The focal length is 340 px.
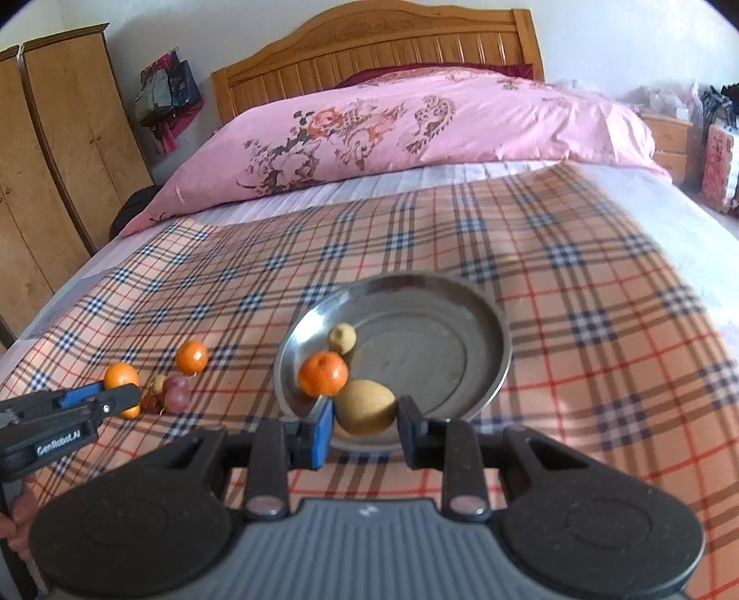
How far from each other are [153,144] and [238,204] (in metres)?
1.915

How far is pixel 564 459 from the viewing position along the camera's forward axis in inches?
2.75

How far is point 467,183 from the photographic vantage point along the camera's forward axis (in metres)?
0.591

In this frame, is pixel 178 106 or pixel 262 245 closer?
pixel 262 245

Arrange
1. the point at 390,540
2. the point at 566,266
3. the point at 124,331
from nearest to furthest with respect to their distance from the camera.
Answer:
the point at 390,540, the point at 566,266, the point at 124,331

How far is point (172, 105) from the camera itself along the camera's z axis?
168.9cm

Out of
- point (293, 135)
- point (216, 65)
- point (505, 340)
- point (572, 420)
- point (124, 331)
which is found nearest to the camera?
point (572, 420)

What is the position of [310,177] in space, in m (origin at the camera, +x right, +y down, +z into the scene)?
(-0.149, -0.374, 0.814)

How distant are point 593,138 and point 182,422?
3.506 ft

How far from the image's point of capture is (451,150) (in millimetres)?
743

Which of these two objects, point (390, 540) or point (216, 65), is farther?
point (216, 65)

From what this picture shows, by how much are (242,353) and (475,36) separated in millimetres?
1983

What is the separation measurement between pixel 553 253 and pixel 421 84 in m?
0.898

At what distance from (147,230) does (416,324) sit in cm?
110.4

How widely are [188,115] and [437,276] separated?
2436 millimetres

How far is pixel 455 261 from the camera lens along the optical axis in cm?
39.1

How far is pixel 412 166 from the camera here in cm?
77.2

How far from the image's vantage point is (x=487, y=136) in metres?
0.727

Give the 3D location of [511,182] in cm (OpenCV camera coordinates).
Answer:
(25.8, -25.8, 55.5)

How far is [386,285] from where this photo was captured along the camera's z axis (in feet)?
1.224

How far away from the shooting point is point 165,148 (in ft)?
6.475

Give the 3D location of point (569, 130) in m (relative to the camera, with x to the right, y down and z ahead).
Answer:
(0.532, -0.515, 0.697)

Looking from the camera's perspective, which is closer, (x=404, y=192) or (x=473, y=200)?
(x=473, y=200)
